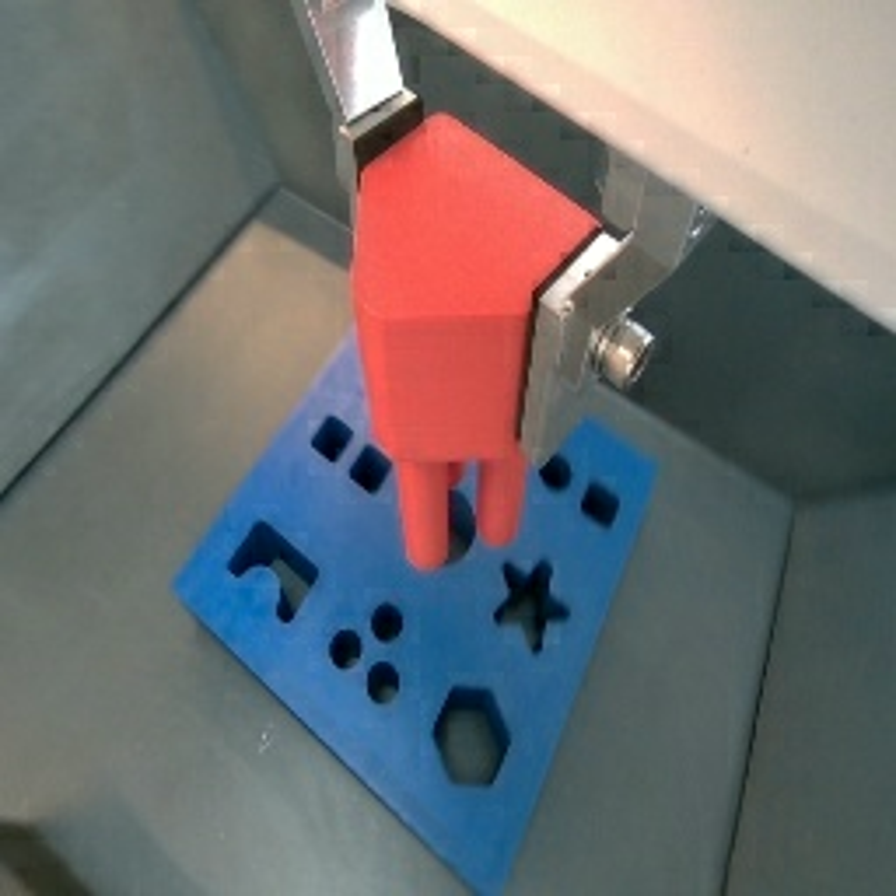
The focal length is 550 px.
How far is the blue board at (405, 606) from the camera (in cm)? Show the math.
Actual span ~ 23.8 cm
Endpoints: (209, 532), (582, 674)
Apparent span = sqrt((582 - 209)**2 + (674 - 532)**2) = 399 px
Depth = focal length * actual span / apparent span = 550 * 23.8 / 399 = 32.8 cm
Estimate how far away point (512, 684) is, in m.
0.315
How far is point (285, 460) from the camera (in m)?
0.366
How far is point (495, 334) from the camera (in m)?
0.113
